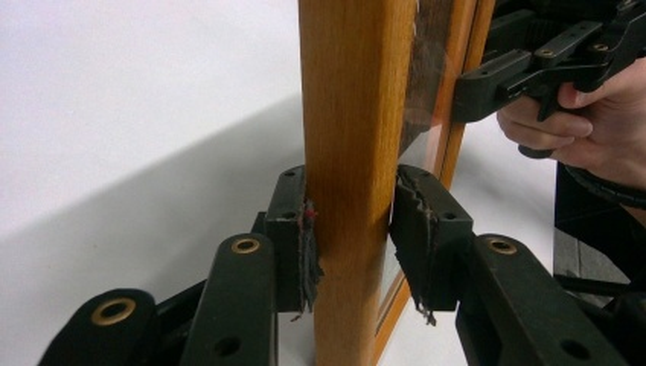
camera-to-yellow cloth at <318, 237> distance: Not visible.
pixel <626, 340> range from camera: 2 inches.
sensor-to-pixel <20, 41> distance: 8 inches.
